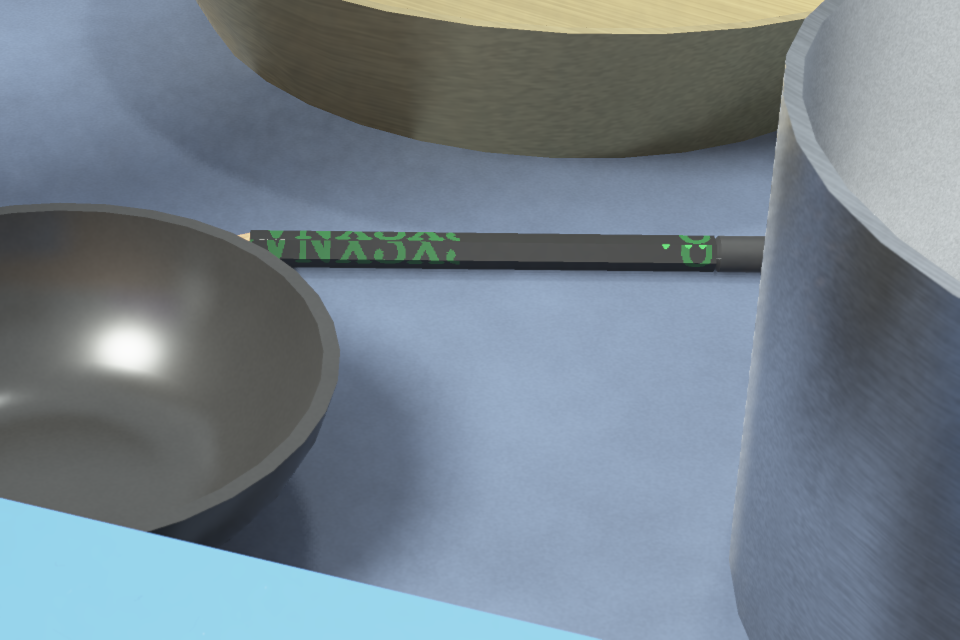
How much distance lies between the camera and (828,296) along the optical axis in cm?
29.1

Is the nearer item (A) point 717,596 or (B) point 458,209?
(A) point 717,596

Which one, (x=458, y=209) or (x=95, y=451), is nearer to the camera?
(x=95, y=451)

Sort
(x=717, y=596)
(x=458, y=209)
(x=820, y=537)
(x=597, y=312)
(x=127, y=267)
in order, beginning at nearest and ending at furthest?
(x=820, y=537), (x=717, y=596), (x=127, y=267), (x=597, y=312), (x=458, y=209)

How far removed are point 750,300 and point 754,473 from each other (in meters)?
0.11

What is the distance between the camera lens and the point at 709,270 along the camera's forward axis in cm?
44.3

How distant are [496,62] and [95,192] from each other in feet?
0.32

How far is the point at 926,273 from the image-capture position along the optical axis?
0.877ft

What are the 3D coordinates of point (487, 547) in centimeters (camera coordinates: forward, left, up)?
(36.2, -0.1, -4.2)

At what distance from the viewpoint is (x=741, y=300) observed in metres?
0.43

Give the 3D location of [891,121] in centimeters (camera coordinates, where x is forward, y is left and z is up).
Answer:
(37.3, -7.8, 3.7)

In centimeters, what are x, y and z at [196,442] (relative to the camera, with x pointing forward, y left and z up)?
(37.6, 5.4, -2.3)

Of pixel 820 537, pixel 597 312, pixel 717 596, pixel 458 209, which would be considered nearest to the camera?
pixel 820 537

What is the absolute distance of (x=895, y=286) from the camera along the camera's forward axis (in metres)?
0.27

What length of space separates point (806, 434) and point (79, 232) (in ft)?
0.52

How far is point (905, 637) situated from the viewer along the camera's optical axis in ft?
0.97

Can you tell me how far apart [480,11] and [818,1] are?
0.10 m

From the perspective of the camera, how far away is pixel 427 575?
0.35 m

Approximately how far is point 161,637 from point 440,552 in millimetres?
109

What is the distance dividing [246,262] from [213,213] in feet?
0.26

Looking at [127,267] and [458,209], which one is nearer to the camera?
[127,267]

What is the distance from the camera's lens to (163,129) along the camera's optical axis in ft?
1.60

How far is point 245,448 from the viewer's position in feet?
1.21
